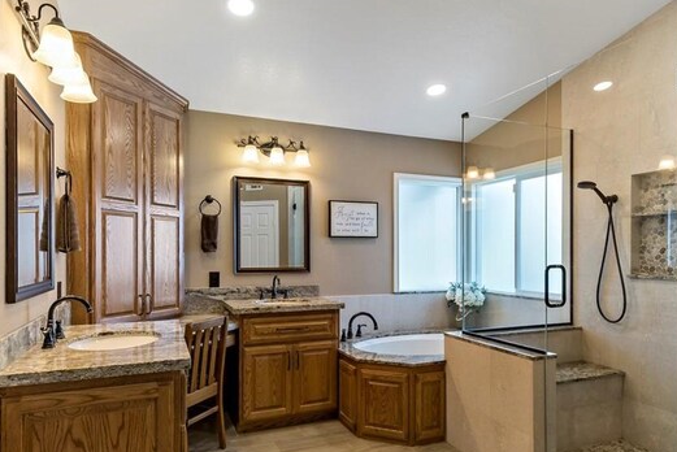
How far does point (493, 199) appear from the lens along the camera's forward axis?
12.5ft

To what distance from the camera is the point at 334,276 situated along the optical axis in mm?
4040

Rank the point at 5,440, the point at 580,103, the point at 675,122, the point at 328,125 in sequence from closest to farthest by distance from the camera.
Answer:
the point at 5,440 < the point at 675,122 < the point at 580,103 < the point at 328,125

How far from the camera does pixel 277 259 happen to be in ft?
12.7

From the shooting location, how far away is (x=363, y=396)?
3055mm

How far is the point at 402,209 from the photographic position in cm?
440

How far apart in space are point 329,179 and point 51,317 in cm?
258

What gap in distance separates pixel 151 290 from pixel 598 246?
3259 mm

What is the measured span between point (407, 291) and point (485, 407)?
1.72 metres

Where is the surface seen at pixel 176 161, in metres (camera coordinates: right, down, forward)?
(-1.24, -0.49, 3.44)

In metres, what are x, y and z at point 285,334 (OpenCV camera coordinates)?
(-0.39, 0.81, 3.26)

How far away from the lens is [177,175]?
3444 millimetres

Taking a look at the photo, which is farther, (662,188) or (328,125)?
(328,125)

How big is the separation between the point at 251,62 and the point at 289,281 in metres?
1.79

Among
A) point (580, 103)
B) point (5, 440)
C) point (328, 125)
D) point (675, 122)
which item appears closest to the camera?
point (5, 440)

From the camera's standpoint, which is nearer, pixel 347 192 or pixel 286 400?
pixel 286 400

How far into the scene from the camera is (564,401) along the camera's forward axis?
2.66 metres

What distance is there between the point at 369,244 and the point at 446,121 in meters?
1.35

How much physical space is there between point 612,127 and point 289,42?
2.35 meters

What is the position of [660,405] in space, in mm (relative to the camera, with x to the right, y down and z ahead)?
(2031, 1134, 2677)

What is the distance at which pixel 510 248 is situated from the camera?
3732 mm

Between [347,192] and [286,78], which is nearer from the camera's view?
[286,78]

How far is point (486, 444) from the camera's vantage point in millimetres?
2587
